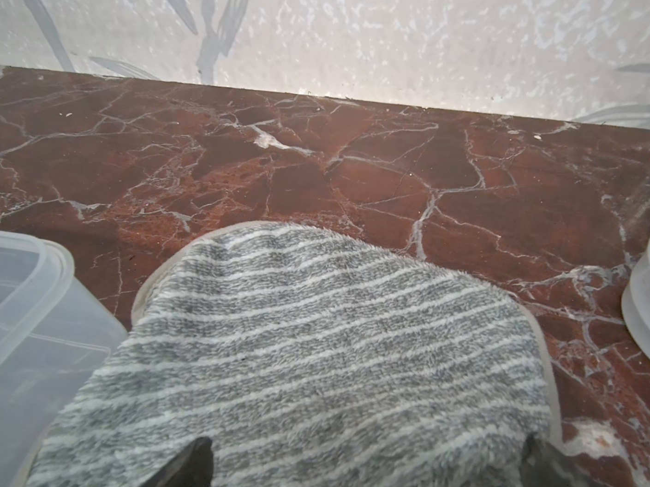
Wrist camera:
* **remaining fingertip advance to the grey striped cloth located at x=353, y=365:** 2.7 inches
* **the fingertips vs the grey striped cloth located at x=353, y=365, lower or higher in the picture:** lower
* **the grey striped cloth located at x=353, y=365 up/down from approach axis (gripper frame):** 1.2 inches down
